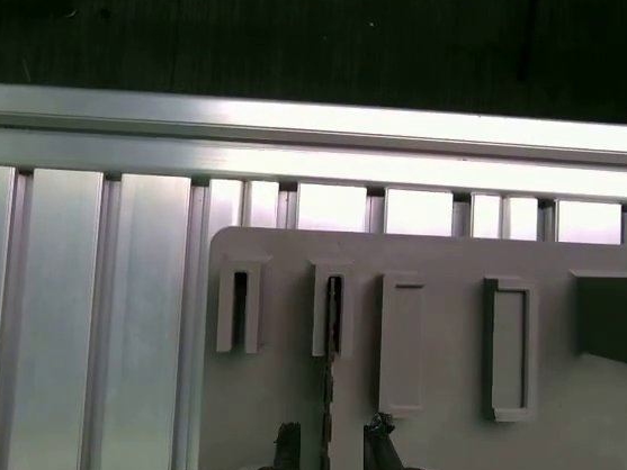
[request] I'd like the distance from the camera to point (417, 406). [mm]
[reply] 183 mm
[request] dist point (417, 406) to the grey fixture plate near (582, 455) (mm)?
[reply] 81 mm
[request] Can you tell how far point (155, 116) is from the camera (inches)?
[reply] 7.8 in
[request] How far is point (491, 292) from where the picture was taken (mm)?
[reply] 192 mm
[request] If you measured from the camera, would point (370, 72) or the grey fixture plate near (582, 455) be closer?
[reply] the grey fixture plate near (582, 455)
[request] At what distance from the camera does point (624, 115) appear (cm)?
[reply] 107.8 cm
